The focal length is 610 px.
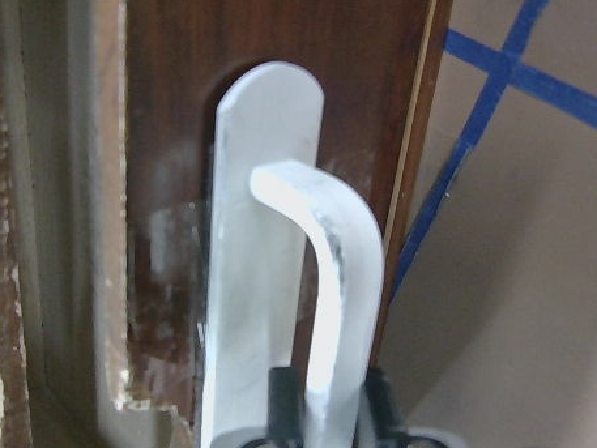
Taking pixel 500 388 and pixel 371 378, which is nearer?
pixel 371 378

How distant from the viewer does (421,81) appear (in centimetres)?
27.8

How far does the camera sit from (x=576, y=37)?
0.785 feet

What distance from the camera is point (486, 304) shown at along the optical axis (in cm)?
28.9

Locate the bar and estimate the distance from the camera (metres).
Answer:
(342,268), 0.123 metres

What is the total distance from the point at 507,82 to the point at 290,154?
15.7cm

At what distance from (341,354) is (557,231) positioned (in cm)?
16.4

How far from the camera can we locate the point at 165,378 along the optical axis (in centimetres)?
14.4

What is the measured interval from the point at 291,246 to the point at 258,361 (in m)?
0.032

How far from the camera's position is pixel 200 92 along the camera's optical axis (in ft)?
0.408

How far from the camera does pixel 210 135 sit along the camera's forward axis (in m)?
0.129

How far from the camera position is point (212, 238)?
135 mm

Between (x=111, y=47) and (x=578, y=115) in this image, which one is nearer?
(x=111, y=47)

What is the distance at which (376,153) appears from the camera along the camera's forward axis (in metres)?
0.177

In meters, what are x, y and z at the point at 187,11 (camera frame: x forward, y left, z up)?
(0.117, 0.021, 0.040)

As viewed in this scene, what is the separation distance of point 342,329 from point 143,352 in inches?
1.82

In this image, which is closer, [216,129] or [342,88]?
[216,129]

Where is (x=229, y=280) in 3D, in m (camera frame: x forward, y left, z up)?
(0.139, 0.016, -0.013)
